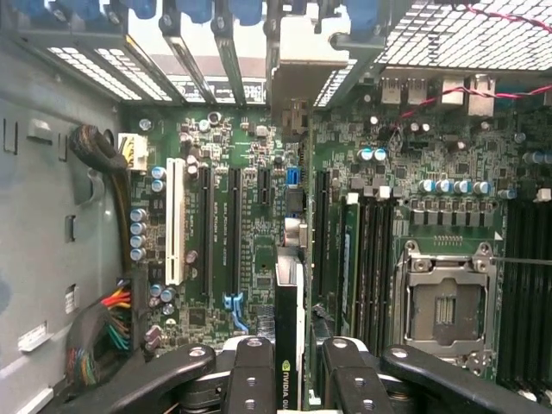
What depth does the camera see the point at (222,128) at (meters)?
around 0.24 meters

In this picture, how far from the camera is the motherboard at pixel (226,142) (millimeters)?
around 241 millimeters

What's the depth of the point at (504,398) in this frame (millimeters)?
around 79 millimeters

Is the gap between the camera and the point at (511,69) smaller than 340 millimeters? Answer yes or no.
yes

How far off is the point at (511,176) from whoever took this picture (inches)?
around 10 inches

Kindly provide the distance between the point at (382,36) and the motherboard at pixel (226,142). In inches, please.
around 5 inches

